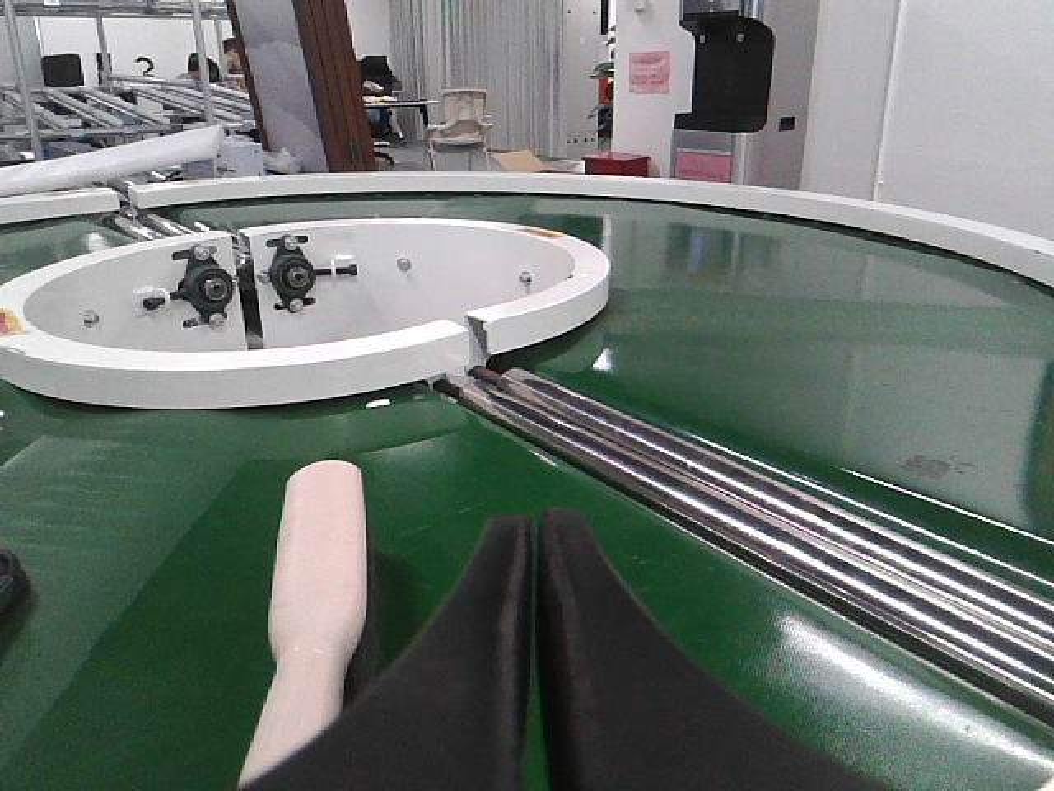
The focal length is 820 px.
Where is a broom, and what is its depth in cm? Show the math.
Position in the image: (321, 561)
Endpoints: (269, 618), (361, 632)
Apparent size = sqrt((361 - 269)^2 + (632 - 618)^2) = 93 px
Real size ≈ 3.7 cm
Depth = focal length * real size / apparent size = 820 * 3.7 / 93 = 32.6 cm
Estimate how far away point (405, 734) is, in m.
0.066
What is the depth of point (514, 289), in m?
1.094
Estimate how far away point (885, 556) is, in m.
0.437
